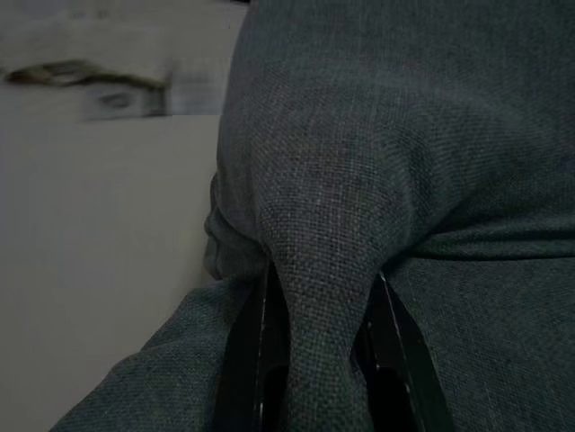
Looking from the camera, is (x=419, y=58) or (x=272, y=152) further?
(x=419, y=58)

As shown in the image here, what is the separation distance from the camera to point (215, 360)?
0.081 meters

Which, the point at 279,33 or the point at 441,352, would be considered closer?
the point at 441,352

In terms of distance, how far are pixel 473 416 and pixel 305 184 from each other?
0.064 m

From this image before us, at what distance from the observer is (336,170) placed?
0.243 ft

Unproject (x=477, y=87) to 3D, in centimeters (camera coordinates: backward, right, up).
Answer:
(-10.7, 5.5, 3.6)

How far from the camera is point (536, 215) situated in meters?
0.115

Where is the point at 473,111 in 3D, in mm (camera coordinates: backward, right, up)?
(-97, 49, 27)

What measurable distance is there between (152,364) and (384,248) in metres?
0.061

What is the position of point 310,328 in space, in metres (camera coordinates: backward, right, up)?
(-0.065, 0.003, -0.021)

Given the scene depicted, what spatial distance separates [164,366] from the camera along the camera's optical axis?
8.6cm

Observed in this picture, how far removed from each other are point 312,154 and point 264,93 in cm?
3.5

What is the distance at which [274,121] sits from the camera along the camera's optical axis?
90 mm

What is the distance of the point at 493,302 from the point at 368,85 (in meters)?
0.069

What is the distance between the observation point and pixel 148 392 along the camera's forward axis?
0.081 m

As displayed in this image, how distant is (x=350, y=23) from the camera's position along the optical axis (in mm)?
113

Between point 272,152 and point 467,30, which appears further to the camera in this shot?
point 467,30

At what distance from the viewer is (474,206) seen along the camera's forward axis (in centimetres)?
10.7

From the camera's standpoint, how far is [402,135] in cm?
8.3

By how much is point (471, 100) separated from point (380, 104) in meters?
0.031

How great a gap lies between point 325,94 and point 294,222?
0.128 feet
